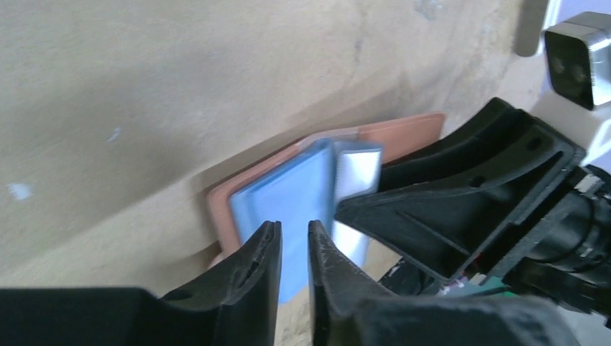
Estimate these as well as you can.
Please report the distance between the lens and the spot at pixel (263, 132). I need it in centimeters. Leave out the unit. 19.2
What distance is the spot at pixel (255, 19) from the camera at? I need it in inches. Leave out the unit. 6.5
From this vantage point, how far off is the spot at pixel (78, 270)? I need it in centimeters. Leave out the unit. 14.8
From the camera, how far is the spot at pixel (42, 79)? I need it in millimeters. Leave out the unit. 119
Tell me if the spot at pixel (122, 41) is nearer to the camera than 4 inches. No
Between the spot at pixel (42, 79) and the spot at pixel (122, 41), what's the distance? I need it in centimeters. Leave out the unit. 3.0
